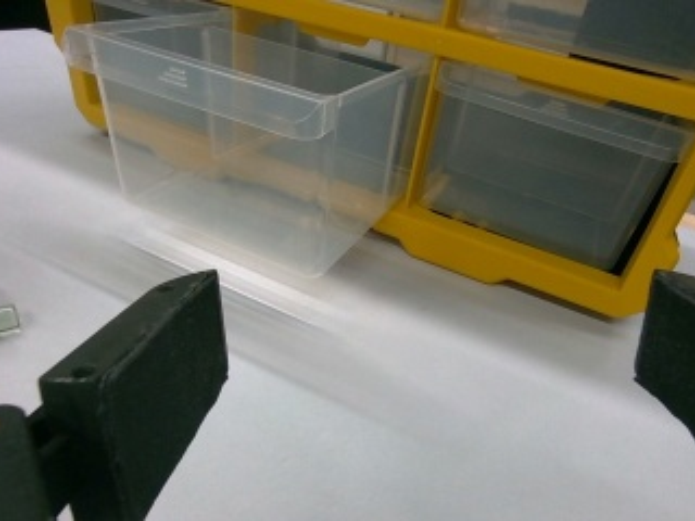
- Is pixel <563, 328> farther from the camera than the open drawer at <239, 140>? True or false?
= True
- Please verify whether the lens is less than 100 centimetres from pixel <29, 79>. True or false?
= True
- So how far away from us is pixel <276, 422> in this picture in cm? Digits only.
= 17.0
- So how far away from us is pixel <350, 31> in this picture in cm? Digits only.
= 23.7
